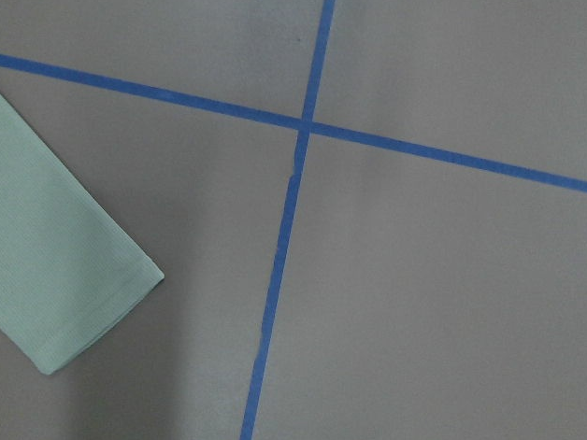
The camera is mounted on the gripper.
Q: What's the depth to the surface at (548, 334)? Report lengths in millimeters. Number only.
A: 408
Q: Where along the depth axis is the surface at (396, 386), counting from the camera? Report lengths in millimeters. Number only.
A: 392
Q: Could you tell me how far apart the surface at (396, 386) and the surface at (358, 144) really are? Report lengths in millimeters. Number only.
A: 222
